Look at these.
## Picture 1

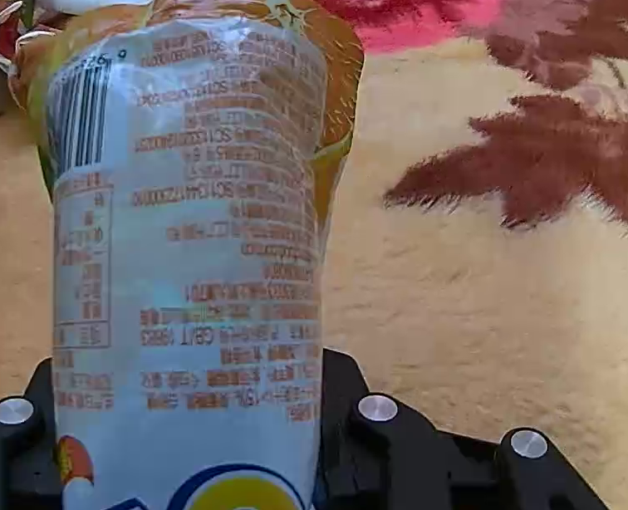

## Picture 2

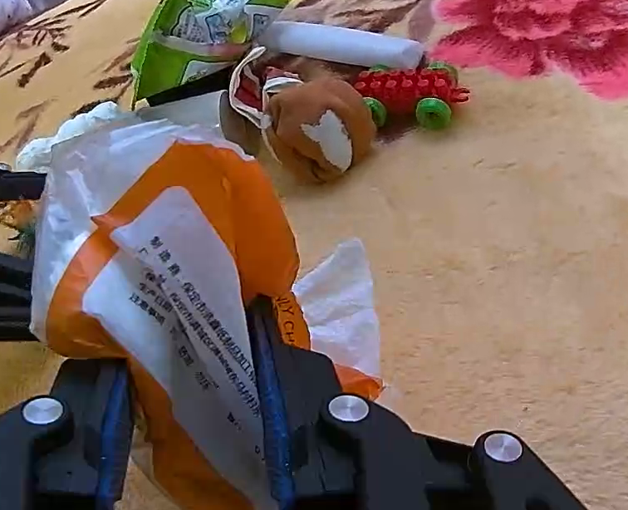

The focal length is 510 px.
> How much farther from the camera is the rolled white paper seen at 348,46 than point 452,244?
about 10.3cm
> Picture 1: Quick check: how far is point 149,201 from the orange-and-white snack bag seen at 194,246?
about 1.0cm
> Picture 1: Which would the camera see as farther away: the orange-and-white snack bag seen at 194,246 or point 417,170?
point 417,170
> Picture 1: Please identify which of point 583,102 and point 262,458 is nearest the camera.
point 262,458
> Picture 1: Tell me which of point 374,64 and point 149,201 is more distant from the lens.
point 374,64
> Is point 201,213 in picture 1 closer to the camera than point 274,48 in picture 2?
yes
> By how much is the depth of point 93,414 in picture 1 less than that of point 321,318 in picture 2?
7.5cm
